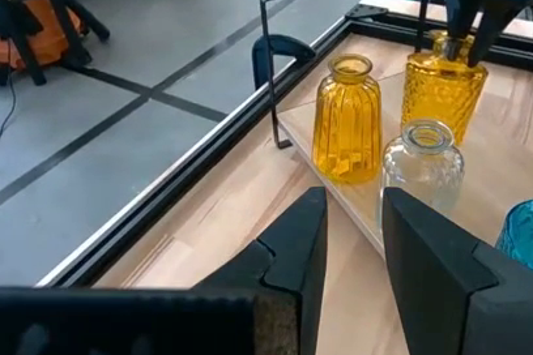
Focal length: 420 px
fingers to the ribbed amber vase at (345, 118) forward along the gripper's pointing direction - 24 cm
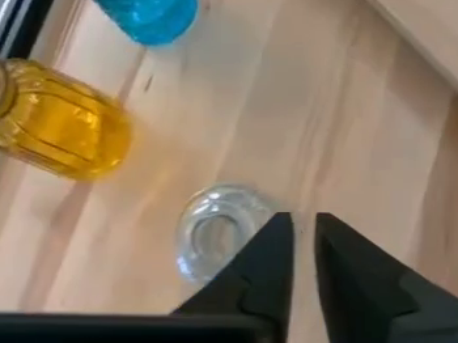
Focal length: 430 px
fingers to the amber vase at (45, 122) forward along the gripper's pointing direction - 14 cm
